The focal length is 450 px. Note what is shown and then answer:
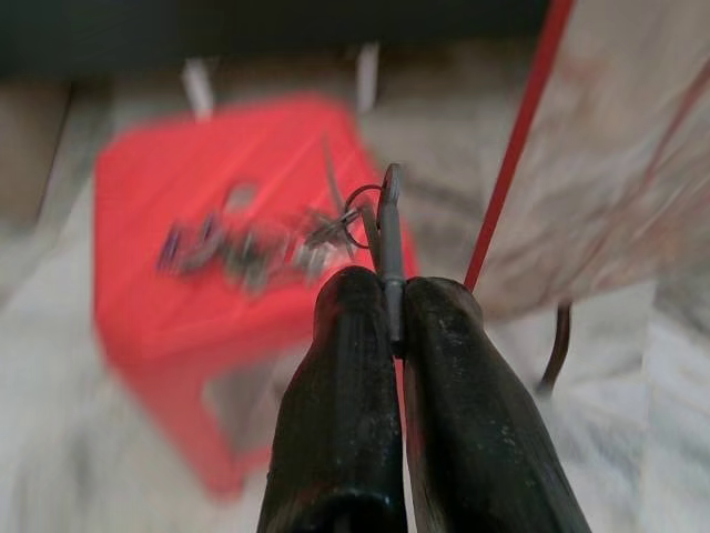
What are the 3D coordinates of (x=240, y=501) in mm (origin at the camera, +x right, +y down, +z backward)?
(-178, 355, -680)

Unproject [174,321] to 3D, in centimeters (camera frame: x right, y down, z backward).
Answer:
(-14.5, 4.3, -35.6)

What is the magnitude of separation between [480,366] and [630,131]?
0.367 metres

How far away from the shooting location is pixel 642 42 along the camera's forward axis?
284 millimetres

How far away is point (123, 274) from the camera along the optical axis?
0.381m

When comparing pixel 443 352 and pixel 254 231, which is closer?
pixel 443 352

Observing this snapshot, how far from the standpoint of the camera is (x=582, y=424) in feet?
2.463

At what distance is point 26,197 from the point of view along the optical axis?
89.5 centimetres

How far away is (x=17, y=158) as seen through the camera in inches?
34.99

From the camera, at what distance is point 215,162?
0.456m

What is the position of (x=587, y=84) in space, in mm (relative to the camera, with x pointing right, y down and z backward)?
(154, -122, -300)

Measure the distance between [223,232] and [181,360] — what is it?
116mm

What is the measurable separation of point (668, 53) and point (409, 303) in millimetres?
324

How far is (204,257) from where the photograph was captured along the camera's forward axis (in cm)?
38.2

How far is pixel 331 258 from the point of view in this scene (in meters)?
0.385

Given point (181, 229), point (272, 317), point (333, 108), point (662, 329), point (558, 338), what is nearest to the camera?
point (272, 317)

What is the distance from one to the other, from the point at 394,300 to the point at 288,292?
0.278 metres

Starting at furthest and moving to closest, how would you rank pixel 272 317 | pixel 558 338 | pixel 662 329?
pixel 662 329 > pixel 558 338 > pixel 272 317

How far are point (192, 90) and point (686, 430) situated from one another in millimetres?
1195

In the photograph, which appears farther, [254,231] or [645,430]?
[645,430]

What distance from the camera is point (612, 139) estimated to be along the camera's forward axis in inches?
13.86

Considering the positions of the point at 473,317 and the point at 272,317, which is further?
the point at 272,317

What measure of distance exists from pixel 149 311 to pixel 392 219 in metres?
0.304
